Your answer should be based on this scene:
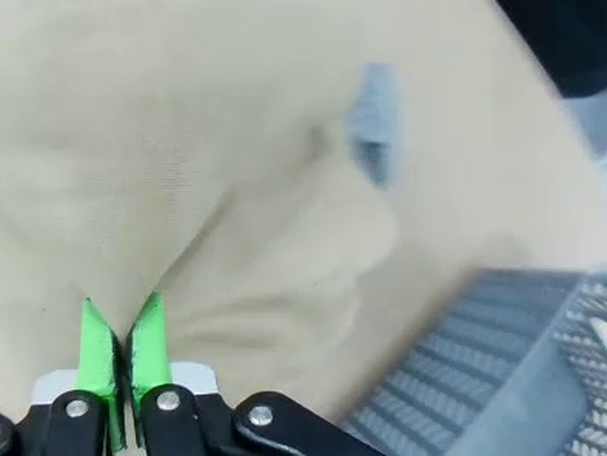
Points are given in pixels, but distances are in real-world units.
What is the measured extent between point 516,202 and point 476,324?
0.11 m

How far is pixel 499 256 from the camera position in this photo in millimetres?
412

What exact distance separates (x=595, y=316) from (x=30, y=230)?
1.150ft

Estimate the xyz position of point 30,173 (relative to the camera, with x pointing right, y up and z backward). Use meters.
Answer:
(-0.068, 0.013, -0.127)

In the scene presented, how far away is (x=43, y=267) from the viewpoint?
12.5 centimetres

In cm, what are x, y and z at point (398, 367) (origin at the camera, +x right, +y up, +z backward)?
(6.9, -10.0, -39.1)

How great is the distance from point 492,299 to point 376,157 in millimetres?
133

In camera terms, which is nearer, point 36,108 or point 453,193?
point 36,108

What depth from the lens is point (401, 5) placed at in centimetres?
37.2

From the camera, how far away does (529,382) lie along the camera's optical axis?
0.42 metres

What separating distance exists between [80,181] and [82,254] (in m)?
0.02

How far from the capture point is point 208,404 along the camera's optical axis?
105 mm

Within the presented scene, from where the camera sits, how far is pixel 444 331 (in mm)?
384

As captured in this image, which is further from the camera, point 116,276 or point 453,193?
point 453,193

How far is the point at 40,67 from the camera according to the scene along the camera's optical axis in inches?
5.00

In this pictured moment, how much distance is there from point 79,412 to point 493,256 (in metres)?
0.37

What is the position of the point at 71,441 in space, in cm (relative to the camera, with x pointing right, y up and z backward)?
(-3.9, -3.7, -8.6)

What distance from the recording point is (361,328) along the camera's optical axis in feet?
1.25

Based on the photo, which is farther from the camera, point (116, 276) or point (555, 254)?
point (555, 254)

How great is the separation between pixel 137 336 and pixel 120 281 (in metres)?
0.01

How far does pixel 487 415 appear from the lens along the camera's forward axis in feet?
0.93

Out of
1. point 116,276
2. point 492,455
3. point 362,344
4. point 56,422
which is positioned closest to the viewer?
point 56,422

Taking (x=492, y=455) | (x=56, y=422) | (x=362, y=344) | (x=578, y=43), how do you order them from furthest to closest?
(x=578, y=43)
(x=492, y=455)
(x=362, y=344)
(x=56, y=422)
